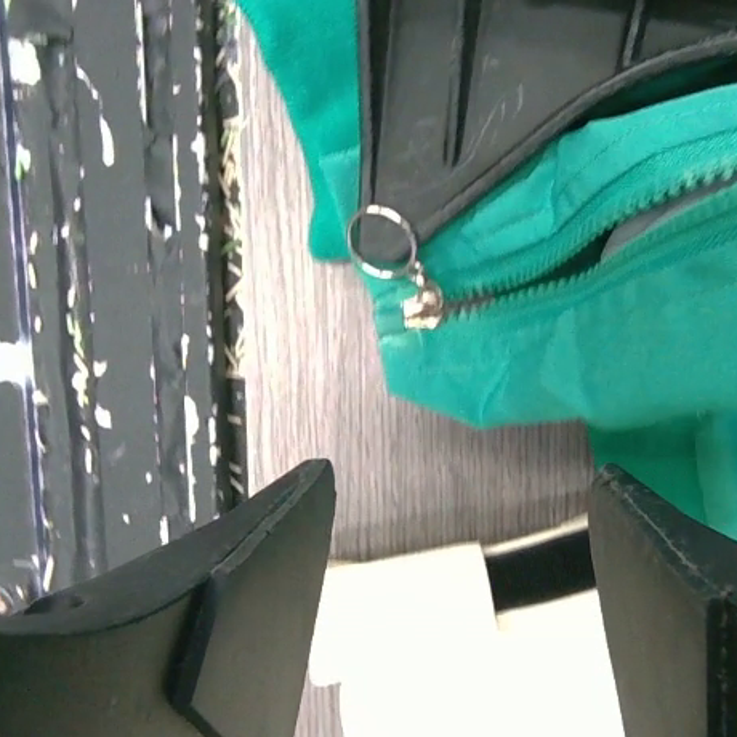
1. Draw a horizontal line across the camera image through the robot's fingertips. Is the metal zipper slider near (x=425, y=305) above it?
yes
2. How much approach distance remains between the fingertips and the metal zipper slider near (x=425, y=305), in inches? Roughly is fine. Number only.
2
